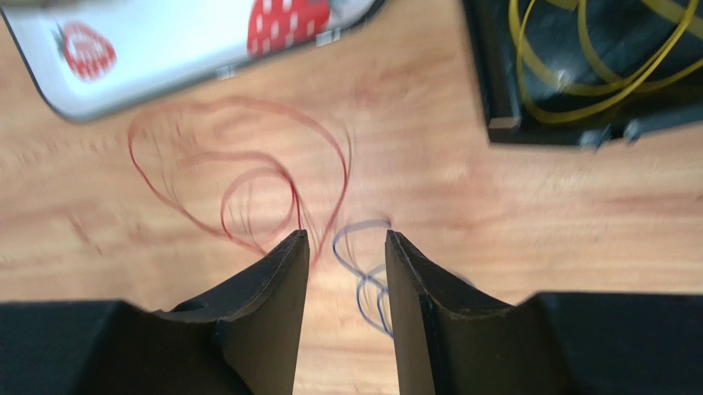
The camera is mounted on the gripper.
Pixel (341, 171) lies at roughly 297 mm from the camera.
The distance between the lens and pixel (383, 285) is 322 mm.
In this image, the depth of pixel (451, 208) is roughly 281 mm.
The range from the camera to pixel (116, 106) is 335 mm.
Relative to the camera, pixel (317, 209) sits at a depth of 315 mm.
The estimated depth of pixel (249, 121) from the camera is 306 mm.
